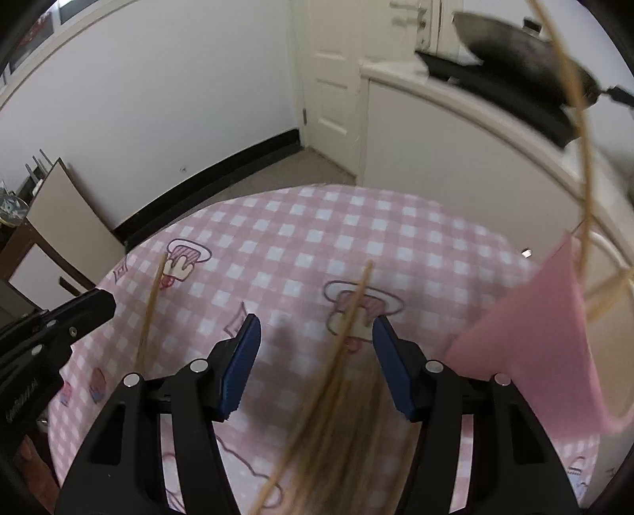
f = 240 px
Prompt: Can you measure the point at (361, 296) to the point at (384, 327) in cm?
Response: 5.6

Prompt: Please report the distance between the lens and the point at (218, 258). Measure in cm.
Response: 18.7

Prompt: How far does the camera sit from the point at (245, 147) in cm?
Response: 137.2

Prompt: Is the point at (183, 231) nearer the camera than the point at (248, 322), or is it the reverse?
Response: point at (248, 322)

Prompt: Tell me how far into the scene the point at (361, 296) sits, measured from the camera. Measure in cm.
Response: 16.1

